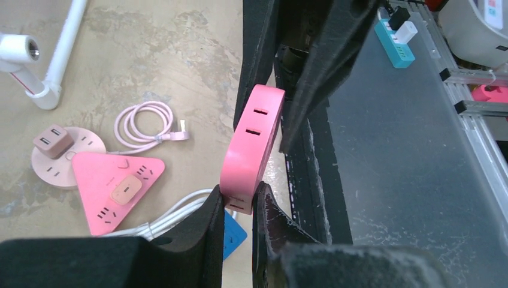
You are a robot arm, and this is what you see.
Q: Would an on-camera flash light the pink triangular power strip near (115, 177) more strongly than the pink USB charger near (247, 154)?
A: no
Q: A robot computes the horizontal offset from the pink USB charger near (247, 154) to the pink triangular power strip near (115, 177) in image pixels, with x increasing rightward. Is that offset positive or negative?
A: negative
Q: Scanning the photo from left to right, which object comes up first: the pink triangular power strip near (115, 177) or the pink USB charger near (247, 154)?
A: the pink triangular power strip
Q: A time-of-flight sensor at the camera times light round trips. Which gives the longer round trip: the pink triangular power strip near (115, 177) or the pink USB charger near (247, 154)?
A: the pink triangular power strip
